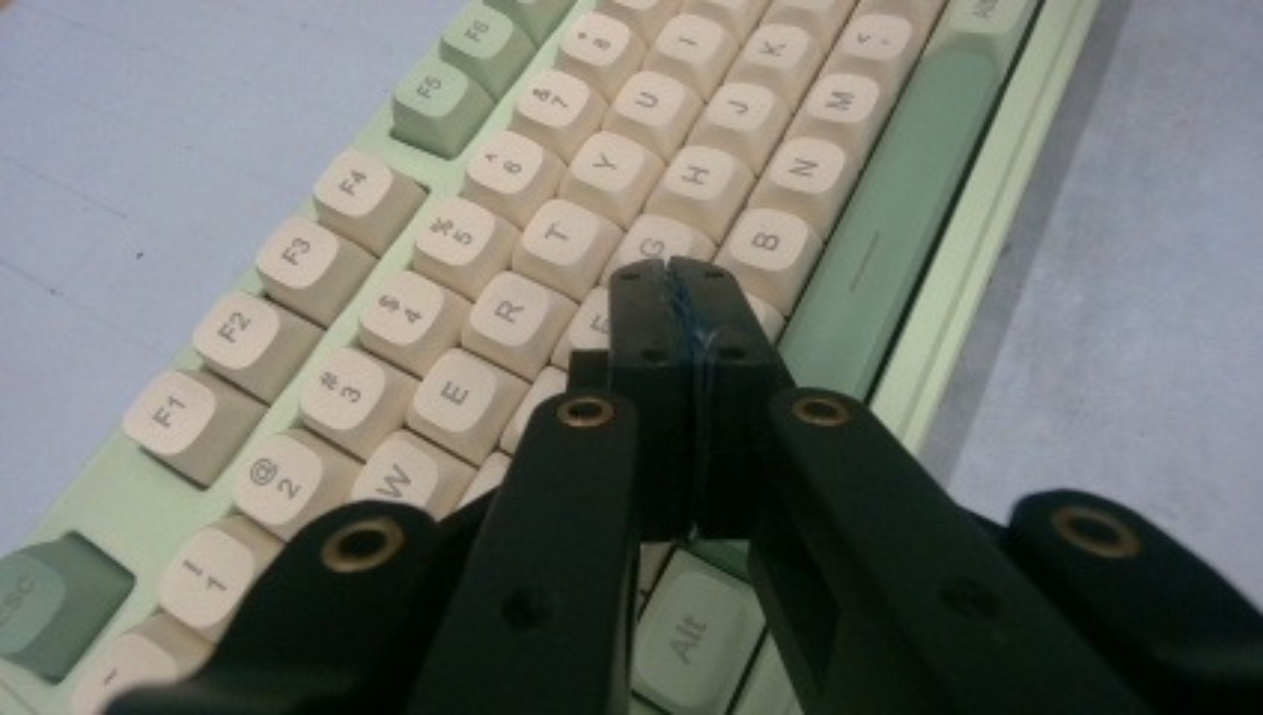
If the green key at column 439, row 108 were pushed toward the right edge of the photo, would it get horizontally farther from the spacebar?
No.
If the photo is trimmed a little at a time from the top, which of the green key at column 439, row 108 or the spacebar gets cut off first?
The green key.
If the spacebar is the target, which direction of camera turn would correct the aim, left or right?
Right.
